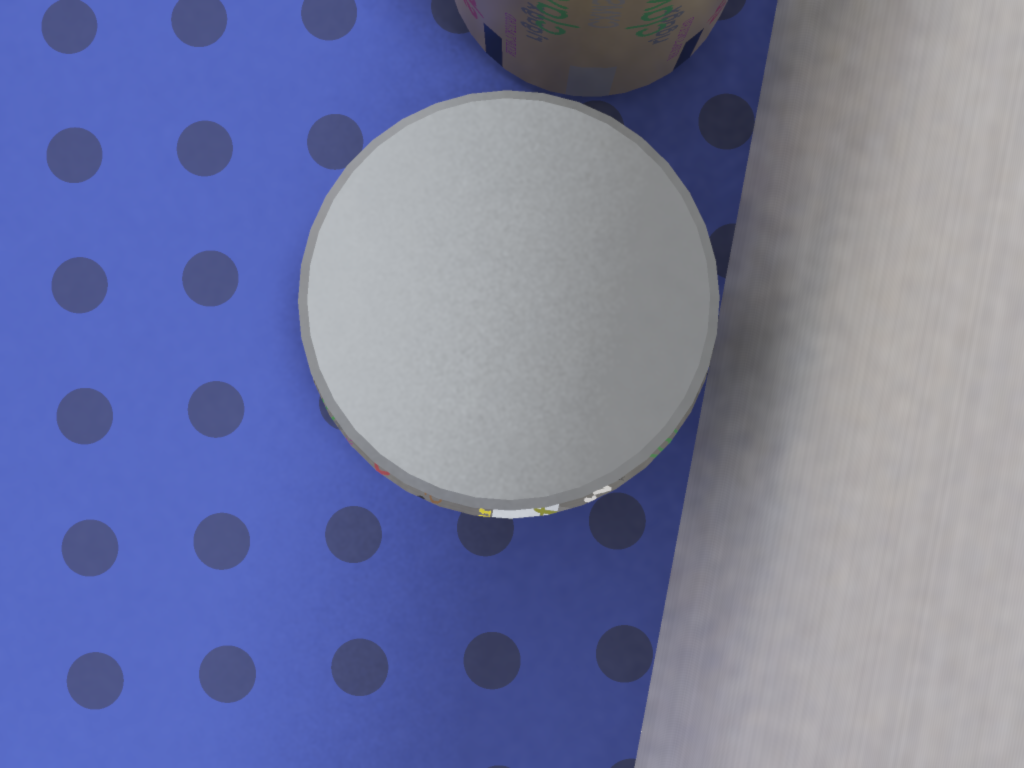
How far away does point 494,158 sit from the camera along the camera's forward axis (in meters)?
0.176

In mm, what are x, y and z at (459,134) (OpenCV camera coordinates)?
(-9, -43, 176)

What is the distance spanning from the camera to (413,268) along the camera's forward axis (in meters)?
0.176

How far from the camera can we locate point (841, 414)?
154 millimetres

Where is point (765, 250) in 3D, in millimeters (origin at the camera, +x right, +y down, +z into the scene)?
(57, -30, 229)

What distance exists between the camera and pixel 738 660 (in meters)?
0.186

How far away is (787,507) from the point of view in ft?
0.568

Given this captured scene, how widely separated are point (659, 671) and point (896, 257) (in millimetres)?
148

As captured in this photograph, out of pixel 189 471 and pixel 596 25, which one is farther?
pixel 189 471

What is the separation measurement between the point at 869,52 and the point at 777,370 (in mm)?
59

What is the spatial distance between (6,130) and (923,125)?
234mm

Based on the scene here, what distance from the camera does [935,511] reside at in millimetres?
115

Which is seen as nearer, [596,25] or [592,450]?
[592,450]

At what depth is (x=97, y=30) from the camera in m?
0.274

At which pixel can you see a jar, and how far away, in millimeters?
(508, 304), 175 millimeters

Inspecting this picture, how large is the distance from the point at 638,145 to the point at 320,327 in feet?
0.206

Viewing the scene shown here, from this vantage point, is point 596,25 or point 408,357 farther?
point 596,25

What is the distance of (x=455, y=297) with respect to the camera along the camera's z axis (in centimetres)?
17.5
